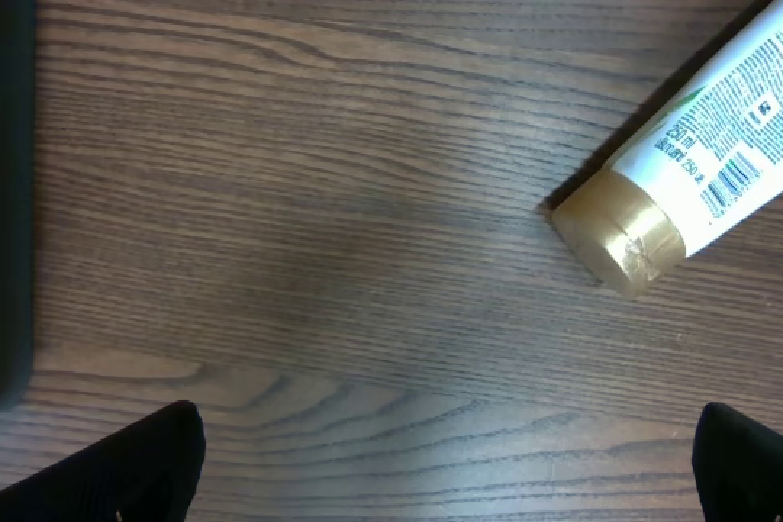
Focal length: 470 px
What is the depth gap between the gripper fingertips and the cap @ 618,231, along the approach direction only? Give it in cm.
8.8 centimetres
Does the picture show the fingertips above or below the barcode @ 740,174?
Below
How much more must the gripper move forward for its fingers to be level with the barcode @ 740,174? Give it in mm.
97 millimetres
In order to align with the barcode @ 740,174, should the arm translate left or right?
Right
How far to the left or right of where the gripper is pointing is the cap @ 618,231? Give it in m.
Right by 0.065 metres
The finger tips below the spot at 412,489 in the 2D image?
No
